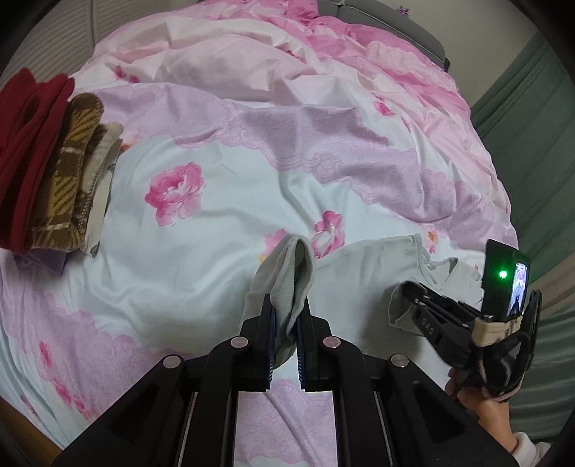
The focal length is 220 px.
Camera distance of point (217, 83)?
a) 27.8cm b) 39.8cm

a

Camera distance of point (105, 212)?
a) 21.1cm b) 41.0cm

a

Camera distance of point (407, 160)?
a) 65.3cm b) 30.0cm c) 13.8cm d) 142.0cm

b

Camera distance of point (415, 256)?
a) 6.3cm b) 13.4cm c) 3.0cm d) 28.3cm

d

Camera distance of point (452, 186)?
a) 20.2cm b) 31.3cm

b

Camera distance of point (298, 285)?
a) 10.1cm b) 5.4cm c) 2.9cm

a

